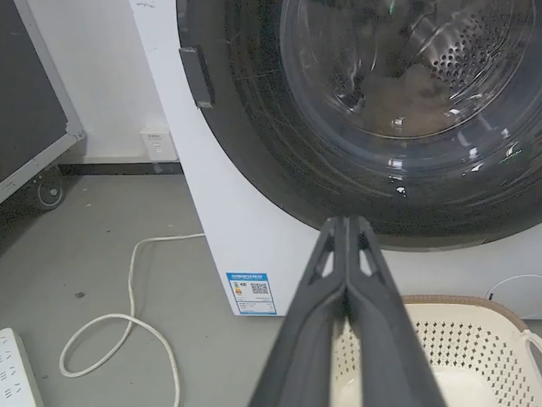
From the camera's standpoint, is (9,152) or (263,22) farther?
(9,152)

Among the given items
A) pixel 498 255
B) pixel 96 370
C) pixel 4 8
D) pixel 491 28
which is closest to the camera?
pixel 491 28

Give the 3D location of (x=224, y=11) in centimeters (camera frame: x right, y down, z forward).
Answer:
(-4.5, -18.9, 37.9)

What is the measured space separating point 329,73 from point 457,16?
0.157 meters

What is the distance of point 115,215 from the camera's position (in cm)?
114.0

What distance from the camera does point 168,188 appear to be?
3.963 ft

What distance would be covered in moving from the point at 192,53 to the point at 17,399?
0.638 m

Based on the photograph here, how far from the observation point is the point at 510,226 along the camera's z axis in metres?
0.408

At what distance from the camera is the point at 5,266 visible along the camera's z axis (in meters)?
1.039

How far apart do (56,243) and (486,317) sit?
1.049m

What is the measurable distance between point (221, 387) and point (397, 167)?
1.512ft

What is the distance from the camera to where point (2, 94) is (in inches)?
39.35

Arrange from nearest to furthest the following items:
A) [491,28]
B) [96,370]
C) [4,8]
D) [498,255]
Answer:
[491,28] → [498,255] → [96,370] → [4,8]

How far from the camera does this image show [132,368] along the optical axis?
0.709m

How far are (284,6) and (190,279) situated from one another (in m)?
0.630

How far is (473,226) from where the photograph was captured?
0.420 meters

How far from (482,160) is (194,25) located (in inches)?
13.57

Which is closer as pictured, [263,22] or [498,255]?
[263,22]

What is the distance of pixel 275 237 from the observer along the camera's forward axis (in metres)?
0.570

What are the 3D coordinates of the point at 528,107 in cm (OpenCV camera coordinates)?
(29.6, -11.3, 37.8)

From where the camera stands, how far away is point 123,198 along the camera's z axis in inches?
47.67

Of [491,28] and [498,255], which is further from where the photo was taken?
[498,255]

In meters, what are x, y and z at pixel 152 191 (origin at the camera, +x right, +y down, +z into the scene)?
(-0.348, -0.037, 1.210)
